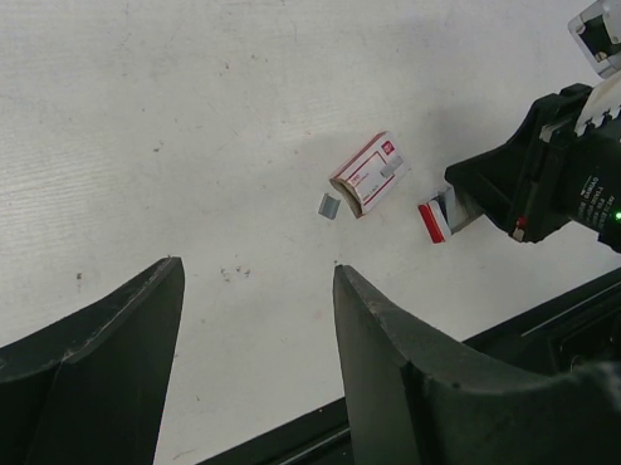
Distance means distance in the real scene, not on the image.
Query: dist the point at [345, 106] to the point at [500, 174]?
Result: Approx. 132 millimeters.
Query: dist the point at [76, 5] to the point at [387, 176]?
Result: Approx. 262 millimeters.
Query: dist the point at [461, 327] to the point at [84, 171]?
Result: Approx. 342 millimeters.
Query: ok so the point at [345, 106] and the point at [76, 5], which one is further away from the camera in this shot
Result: The point at [345, 106].
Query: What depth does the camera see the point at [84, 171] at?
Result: Approx. 305 millimeters.
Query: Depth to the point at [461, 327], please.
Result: Approx. 458 millimeters.
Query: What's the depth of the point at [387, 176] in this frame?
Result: Approx. 412 millimeters.
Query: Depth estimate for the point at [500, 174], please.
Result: Approx. 375 millimeters.
